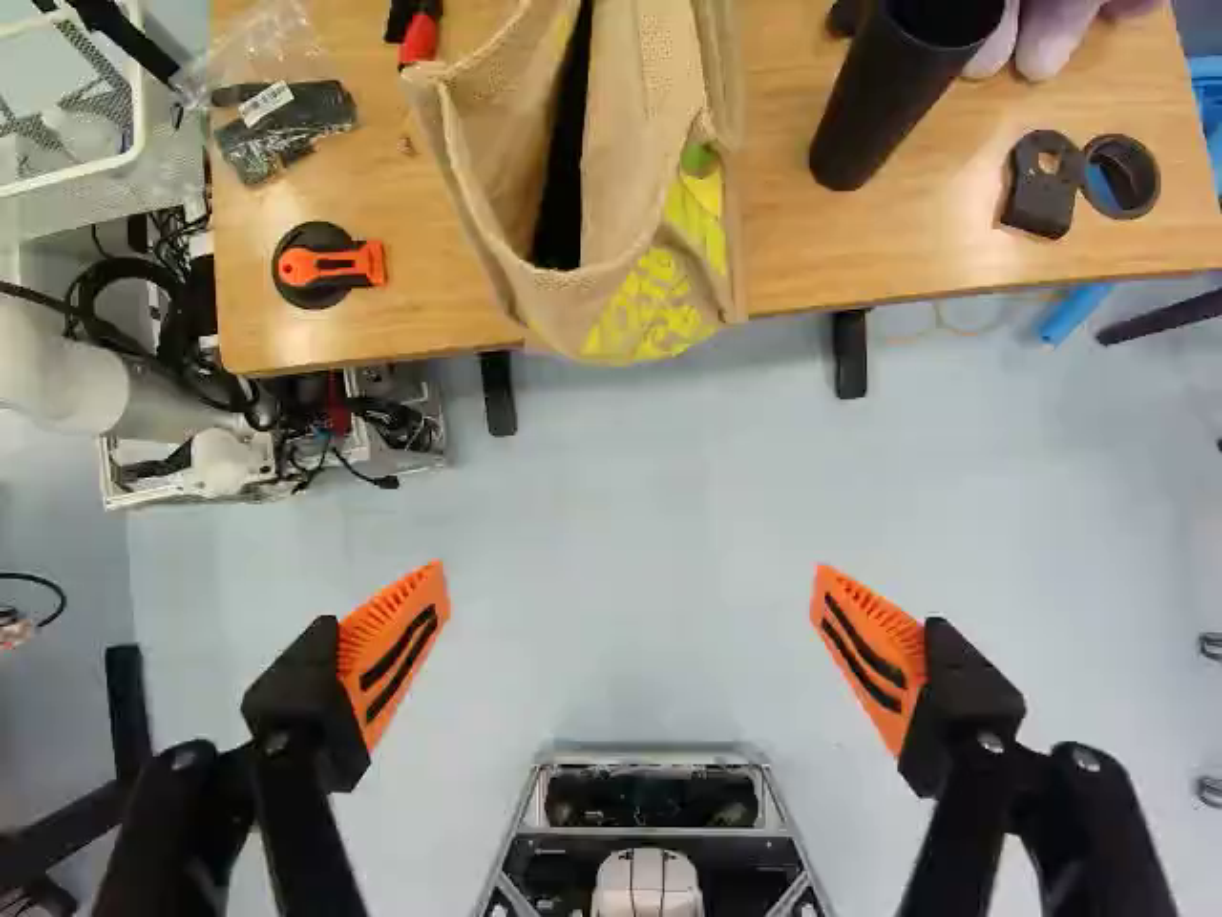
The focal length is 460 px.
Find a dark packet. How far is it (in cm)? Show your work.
Position in the image: (291, 144)
Edge pixels: (214, 137), (355, 123)
Apparent span = √((355 − 214)² + (137 − 123)²) = 142 px
True span ≈ 14.5 cm
Depth = focal length × true span ÷ apparent span = 460 × 14.5 ÷ 142 = 47.0 cm
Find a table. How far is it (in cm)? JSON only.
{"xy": [787, 256], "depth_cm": 44.5}
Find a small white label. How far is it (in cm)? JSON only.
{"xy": [264, 102], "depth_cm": 44.7}
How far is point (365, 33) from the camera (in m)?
0.463
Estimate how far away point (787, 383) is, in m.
1.111
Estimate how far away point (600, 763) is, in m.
1.108
